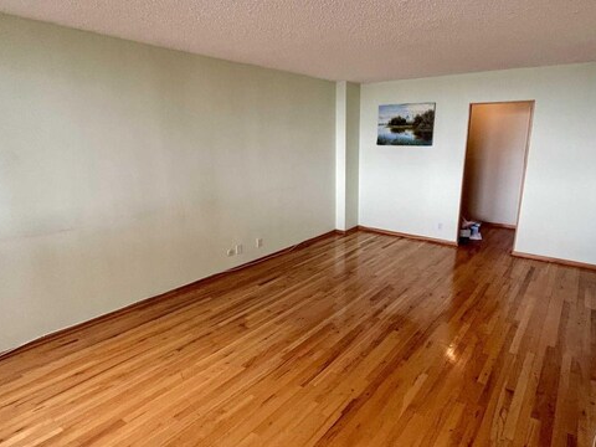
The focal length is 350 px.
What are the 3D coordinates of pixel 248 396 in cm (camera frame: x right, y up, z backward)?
(-29, -106, -217)

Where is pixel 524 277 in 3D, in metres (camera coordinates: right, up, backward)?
(2.60, -0.62, -3.74)

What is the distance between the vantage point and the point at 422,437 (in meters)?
1.78

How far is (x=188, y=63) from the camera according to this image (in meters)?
3.39

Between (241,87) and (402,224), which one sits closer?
(241,87)

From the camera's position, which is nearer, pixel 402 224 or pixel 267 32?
pixel 267 32

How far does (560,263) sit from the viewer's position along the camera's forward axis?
4057 millimetres

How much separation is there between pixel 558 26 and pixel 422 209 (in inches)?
121

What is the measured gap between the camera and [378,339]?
269cm

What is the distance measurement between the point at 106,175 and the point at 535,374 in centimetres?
355

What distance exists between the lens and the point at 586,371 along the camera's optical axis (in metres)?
2.18

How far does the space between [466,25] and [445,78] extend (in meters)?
2.42

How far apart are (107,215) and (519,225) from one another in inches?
184

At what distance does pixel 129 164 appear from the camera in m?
3.14

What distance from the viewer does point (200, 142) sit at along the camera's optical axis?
3.63m

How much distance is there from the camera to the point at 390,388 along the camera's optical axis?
215 centimetres

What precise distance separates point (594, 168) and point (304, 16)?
3680mm

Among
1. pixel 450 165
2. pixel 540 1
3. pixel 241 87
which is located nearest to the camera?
pixel 540 1

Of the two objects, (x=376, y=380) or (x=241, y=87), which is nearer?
(x=376, y=380)

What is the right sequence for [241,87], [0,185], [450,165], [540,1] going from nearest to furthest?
[540,1] < [0,185] < [241,87] < [450,165]

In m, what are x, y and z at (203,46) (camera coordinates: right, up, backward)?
(-0.82, 1.55, -3.13)

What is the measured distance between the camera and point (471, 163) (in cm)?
602

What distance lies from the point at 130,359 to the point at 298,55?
3001mm
